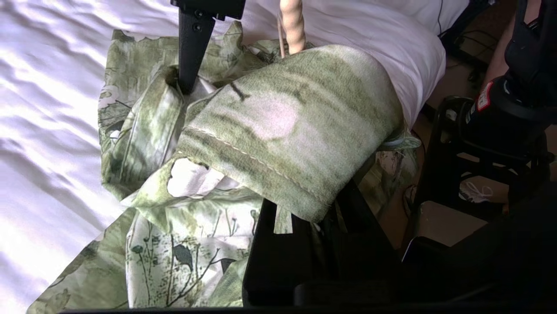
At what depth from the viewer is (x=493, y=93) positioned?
0.35m

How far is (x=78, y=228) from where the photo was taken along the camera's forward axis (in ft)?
0.80

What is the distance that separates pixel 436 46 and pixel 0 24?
0.67 metres

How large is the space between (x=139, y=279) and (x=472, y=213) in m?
0.38

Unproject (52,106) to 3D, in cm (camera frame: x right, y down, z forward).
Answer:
(-24.4, -6.0, 29.9)

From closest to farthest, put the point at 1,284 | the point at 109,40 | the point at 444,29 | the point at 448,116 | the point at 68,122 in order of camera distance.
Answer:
the point at 1,284, the point at 68,122, the point at 109,40, the point at 448,116, the point at 444,29

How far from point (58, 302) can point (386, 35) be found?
0.55 meters

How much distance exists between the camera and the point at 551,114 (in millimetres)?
322

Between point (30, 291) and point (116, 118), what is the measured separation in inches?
6.56

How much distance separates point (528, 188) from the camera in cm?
37.1

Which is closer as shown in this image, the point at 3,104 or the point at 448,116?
the point at 3,104

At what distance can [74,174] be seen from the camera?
266mm

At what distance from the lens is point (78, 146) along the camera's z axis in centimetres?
28.1

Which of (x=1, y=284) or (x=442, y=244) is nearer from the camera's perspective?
(x=1, y=284)

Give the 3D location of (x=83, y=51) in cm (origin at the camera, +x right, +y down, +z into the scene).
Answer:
(-23.9, -13.6, 34.0)

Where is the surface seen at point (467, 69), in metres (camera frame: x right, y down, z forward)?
(0.971, -0.471, 1.418)

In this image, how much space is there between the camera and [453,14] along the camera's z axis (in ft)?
3.13

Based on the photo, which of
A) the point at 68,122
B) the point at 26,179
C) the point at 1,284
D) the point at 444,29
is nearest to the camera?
the point at 1,284

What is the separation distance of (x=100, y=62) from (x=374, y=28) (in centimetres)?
42.5

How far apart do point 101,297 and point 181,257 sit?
6.9 centimetres

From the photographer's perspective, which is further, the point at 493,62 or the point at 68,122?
the point at 493,62

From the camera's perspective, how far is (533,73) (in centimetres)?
31.0

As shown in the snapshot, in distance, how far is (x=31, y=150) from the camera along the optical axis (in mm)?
271
